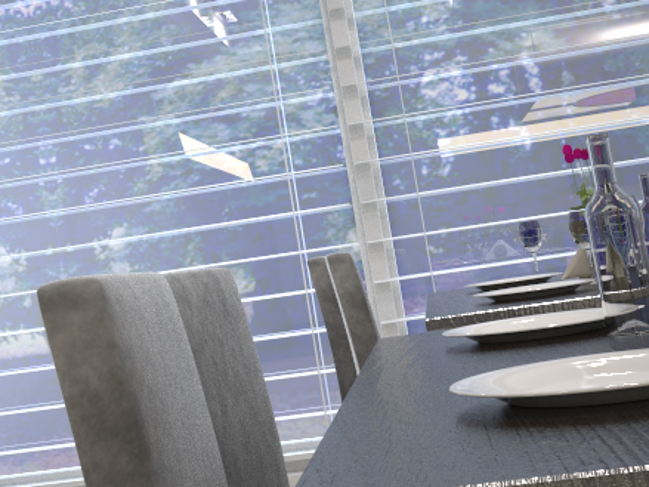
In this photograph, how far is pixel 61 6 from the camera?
191 inches

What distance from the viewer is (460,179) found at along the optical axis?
15.6 feet

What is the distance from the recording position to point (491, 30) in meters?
4.73

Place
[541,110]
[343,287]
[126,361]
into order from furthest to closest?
[541,110], [343,287], [126,361]

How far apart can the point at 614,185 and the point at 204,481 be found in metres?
0.60

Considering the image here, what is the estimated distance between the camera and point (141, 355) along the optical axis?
831mm

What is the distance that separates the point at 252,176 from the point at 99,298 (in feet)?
13.2

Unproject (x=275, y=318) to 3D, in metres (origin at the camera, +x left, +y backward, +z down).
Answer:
(0.18, -4.79, 0.27)

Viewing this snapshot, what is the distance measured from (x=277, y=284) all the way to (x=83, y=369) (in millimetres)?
4006

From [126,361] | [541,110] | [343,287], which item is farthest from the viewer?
[541,110]

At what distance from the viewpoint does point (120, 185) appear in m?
4.83

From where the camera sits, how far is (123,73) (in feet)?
15.9

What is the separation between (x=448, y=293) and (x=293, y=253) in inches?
62.8

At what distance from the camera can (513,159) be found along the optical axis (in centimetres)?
473

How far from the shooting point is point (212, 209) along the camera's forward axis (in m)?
4.81

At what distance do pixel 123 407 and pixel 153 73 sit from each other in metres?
4.14

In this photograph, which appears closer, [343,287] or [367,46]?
[343,287]

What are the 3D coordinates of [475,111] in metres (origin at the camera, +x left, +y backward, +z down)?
(-0.53, -4.74, -0.47)

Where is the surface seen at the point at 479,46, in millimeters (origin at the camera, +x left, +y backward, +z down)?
(-554, -4736, -706)

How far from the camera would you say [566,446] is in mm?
722

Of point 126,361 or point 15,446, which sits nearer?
point 126,361

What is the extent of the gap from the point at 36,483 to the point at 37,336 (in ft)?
1.72
